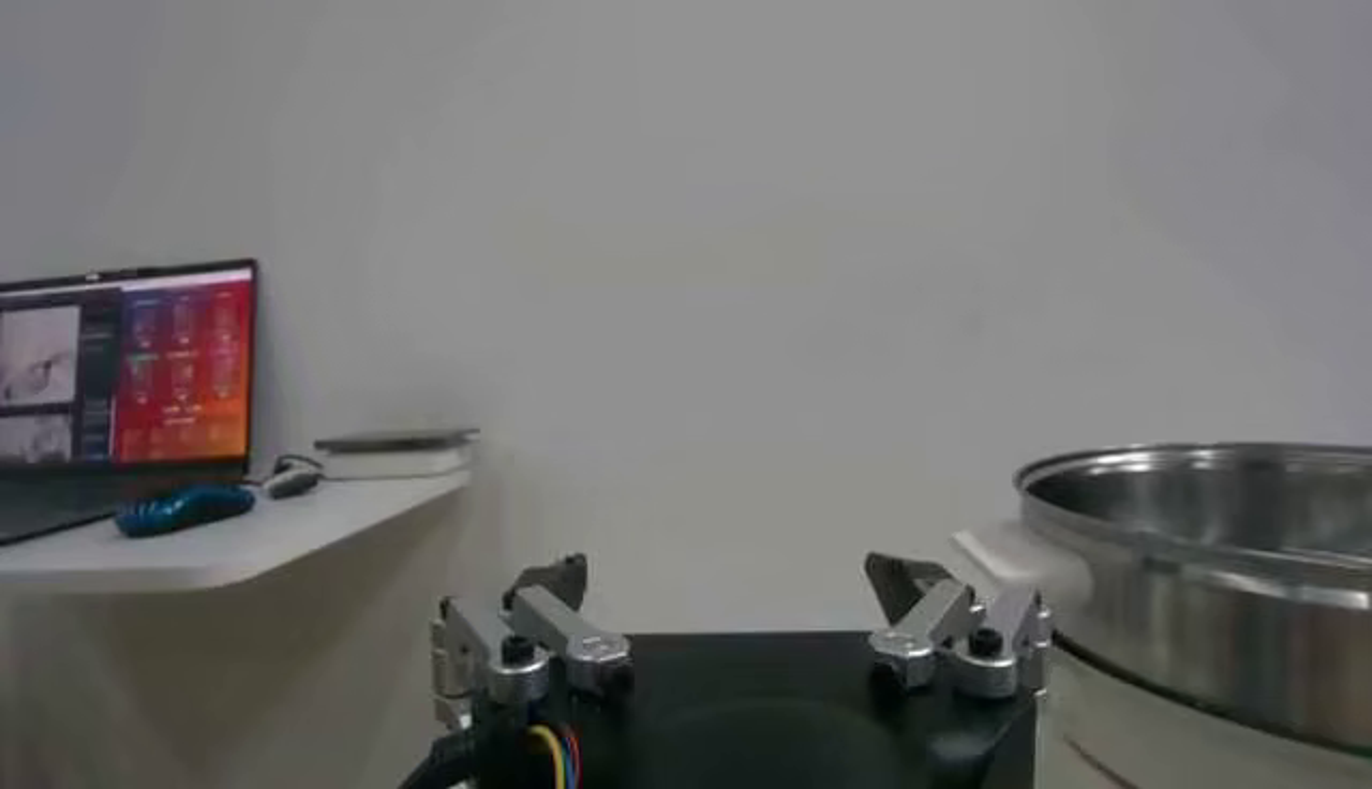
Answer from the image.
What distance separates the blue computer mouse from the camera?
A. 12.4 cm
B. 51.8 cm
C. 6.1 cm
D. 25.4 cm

B

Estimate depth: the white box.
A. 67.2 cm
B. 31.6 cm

A

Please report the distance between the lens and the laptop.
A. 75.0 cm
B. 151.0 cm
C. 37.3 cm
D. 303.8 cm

A

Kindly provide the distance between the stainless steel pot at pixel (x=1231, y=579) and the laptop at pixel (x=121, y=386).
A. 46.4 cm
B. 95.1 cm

B

